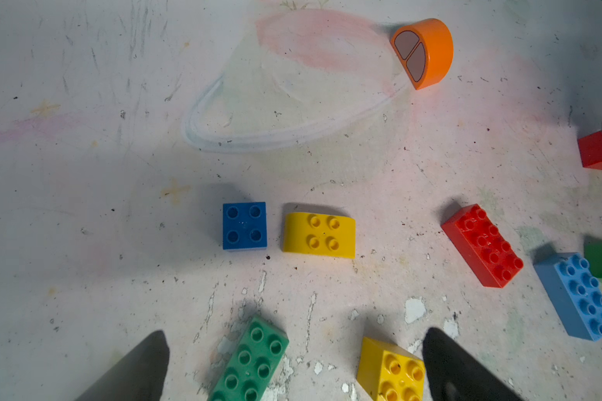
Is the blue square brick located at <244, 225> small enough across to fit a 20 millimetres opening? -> No
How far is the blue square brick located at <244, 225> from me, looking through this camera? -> ~189 millimetres
